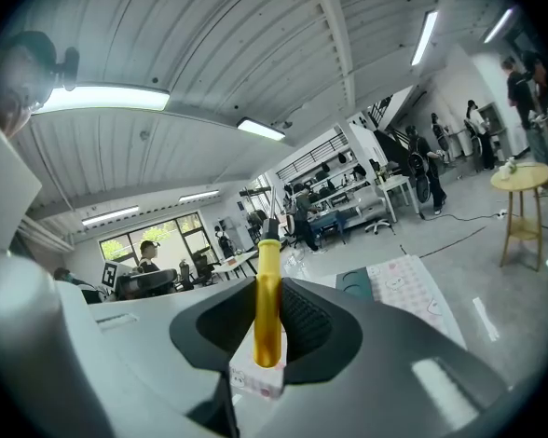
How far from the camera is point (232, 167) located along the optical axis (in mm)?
3648

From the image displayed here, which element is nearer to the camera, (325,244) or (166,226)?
(325,244)

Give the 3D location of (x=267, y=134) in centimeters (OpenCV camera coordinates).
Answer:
(-9.8, -143.4, 217.6)

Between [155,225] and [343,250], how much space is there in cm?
569.4

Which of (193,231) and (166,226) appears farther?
(193,231)

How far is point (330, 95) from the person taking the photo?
7.033ft

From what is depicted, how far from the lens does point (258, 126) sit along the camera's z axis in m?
1.826

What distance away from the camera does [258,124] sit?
1775 mm

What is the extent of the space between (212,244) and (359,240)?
4708 mm

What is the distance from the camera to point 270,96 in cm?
171.8

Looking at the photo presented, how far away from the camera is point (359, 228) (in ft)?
9.852

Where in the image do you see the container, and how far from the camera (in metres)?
(354, 280), 0.546 metres

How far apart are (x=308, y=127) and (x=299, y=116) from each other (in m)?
0.757

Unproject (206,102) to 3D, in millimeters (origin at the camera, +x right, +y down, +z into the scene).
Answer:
(-839, -1444, 1344)

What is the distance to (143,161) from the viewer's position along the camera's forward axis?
5.402 ft

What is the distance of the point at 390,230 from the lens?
7.124ft

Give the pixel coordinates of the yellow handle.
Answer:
[267,321]

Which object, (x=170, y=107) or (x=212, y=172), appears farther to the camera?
(x=212, y=172)

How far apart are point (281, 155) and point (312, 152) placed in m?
4.792
